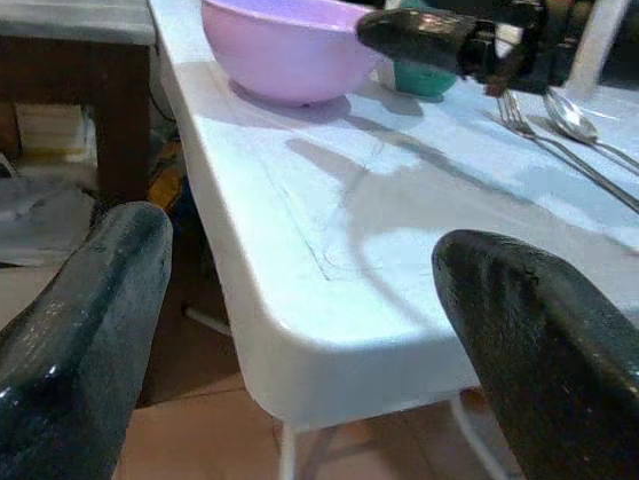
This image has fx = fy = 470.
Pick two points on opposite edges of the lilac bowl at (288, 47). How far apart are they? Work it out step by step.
Real size ~ 12.1 cm
Opposite edges: (206, 35), (377, 61)
Size in the image = sqrt((377 - 206)**2 + (61 - 35)**2) = 173 px
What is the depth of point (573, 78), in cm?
20.2
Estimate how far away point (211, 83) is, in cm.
36.8
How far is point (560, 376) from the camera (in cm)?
6.4
